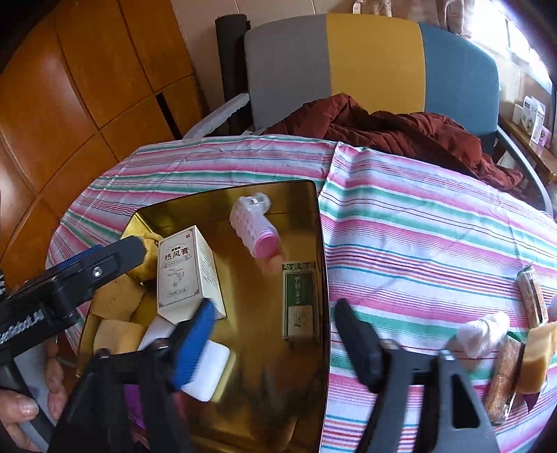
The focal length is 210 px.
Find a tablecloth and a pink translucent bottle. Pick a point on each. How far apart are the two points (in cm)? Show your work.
Tablecloth: at (435, 244), depth ≈ 21.2 cm
Pink translucent bottle: at (252, 227), depth ≈ 23.2 cm
Offset in the image plane ≈ 22.6 cm
Depth offset = 23.2 - 21.2 = 2.0 cm
Distance = √(offset in the image plane² + depth offset²) = √(22.6² + 2.0²) = 22.7 cm
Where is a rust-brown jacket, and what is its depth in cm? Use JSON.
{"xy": [400, 132], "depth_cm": 37.0}
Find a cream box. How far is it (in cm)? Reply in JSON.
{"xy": [185, 275], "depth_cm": 19.0}
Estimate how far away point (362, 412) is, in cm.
13.0
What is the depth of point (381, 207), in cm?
25.9
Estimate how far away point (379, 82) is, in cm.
56.0
